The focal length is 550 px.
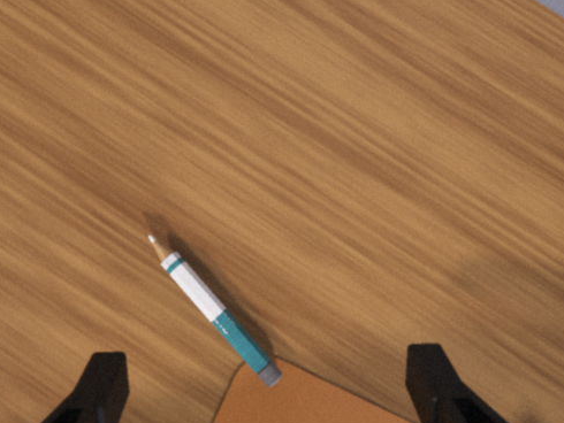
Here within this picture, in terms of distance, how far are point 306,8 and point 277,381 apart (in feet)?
0.618

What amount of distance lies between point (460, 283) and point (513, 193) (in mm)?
55

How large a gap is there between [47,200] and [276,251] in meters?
0.110

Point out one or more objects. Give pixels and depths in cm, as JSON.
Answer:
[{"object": "pencil", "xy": [218, 314], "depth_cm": 24.5}]

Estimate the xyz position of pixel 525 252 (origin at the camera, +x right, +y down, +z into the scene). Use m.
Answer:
(0.121, 0.020, 0.277)

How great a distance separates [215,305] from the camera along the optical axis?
0.246 m

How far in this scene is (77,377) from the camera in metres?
0.242

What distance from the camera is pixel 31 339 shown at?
0.797 feet

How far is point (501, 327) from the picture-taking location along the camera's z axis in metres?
0.269

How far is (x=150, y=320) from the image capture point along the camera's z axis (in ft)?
0.822

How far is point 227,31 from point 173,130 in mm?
61

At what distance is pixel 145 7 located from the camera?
27.9 cm

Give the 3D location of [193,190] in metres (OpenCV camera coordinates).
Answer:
(-0.043, -0.010, 0.264)

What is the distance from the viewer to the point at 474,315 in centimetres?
26.8

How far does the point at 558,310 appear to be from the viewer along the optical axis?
274 mm
